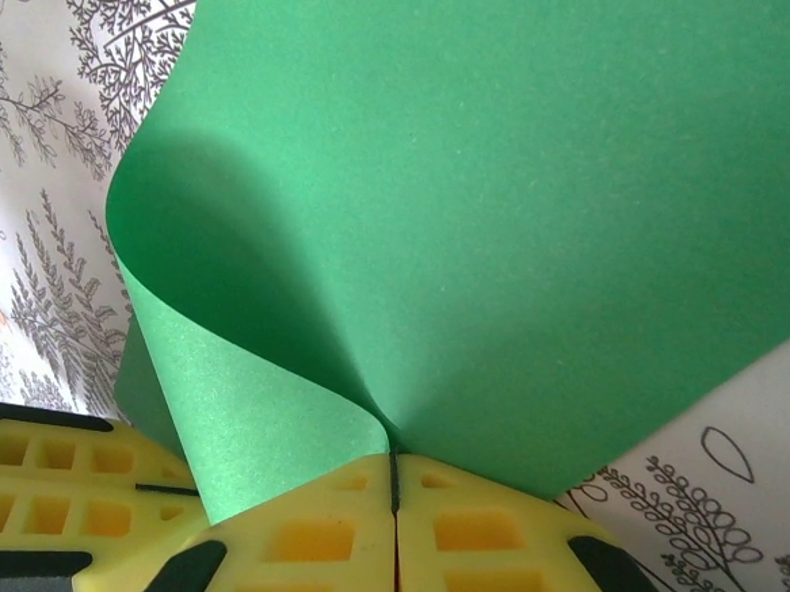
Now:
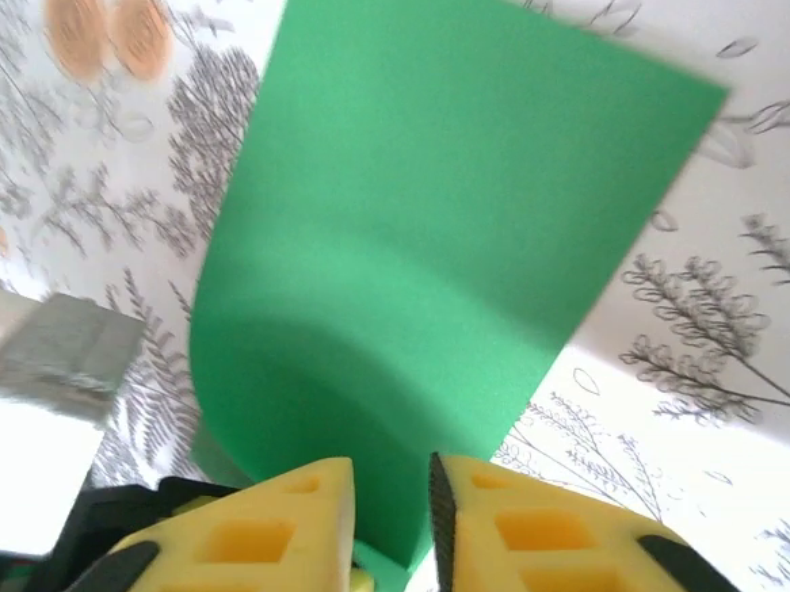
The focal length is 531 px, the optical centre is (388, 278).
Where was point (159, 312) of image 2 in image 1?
[79, 249]
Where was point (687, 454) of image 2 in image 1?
out of view
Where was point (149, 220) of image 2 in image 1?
[57, 122]
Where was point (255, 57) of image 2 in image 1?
out of view
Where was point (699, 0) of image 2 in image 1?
out of view
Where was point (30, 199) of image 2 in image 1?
out of view
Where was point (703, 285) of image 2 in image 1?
out of view
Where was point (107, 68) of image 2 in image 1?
out of view
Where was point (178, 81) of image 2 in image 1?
out of view
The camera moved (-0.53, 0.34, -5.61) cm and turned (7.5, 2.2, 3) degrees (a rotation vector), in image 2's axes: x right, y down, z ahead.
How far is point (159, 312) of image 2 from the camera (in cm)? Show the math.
In image 1: (79, 249)
Lens distortion: small
Without the rotation = (79, 249) rotated by (-7.5, -2.2, -3) degrees = (51, 336)
Disparity in x = 51 - 159 = -108 px
Pixels from centre = 51 - 388 = -337 px
Depth = (focal length * move right - pixels from centre * move ahead) / disparity = (531 * (-0.53) - (-337) * (-5.61)) / (-108) = (-281.43 - 1890.57) / (-108) = -2172 / (-108) = 20.1 cm
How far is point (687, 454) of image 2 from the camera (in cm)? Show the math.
In image 1: out of view, so can't triangulate
Estimated depth: about 10.4 cm
